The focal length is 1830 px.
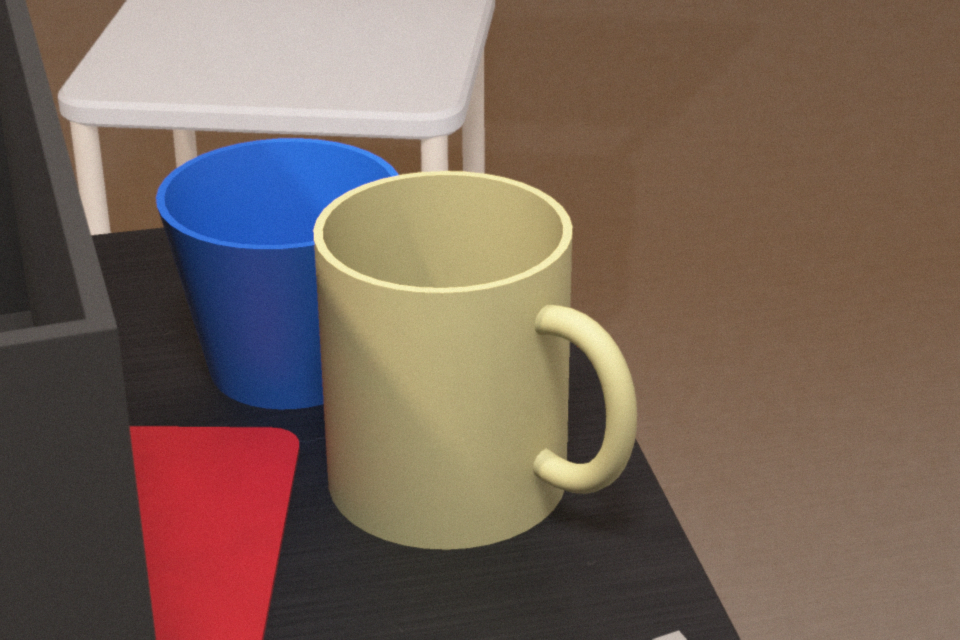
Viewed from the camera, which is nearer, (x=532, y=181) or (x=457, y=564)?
(x=457, y=564)

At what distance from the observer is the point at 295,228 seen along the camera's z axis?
735 millimetres

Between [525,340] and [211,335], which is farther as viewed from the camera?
[211,335]

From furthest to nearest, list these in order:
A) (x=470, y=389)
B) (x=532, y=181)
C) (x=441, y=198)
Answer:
1. (x=532, y=181)
2. (x=441, y=198)
3. (x=470, y=389)

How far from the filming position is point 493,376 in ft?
1.941

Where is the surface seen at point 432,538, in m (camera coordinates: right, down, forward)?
(-0.016, 0.074, 0.621)

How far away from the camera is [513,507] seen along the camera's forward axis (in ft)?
2.044

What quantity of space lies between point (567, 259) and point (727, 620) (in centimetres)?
12.8

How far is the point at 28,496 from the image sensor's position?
0.335 m

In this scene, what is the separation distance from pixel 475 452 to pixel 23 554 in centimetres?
27.7

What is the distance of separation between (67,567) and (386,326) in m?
0.246

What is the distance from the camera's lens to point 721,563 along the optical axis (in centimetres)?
199.2

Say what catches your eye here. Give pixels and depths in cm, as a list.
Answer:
- cup [259, 283]: 65.7 cm

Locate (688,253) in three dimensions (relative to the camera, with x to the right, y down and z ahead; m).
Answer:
(0.296, -0.094, 2.595)

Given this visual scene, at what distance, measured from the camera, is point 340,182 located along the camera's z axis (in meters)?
0.723

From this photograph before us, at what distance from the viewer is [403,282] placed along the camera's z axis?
662mm

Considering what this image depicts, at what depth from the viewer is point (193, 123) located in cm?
193.0

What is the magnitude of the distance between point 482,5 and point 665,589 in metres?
1.630
